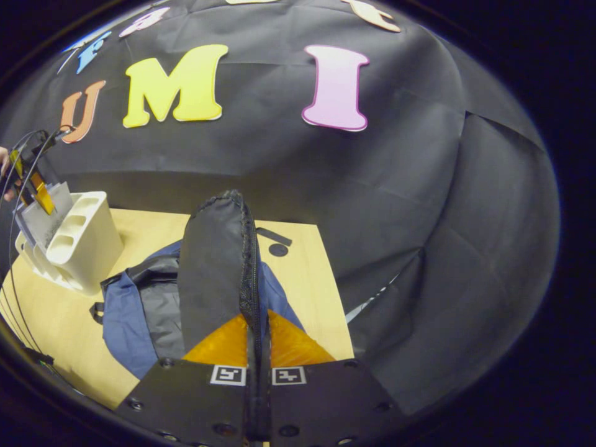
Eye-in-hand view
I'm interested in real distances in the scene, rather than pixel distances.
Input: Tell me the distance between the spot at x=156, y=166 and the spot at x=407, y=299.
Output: Around 107.3 cm, point to point.
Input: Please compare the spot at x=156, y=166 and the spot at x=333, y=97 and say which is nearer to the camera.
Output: The closer one is the spot at x=333, y=97.
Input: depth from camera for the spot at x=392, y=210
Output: Somewhere near 60.5 cm.
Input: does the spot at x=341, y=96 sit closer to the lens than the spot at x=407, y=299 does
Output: yes
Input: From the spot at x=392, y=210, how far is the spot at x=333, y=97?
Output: I'd say 40.6 cm.
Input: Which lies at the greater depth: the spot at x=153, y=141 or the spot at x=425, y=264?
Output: The spot at x=425, y=264 is further.
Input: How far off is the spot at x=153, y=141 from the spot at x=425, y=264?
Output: Close to 102.9 cm.
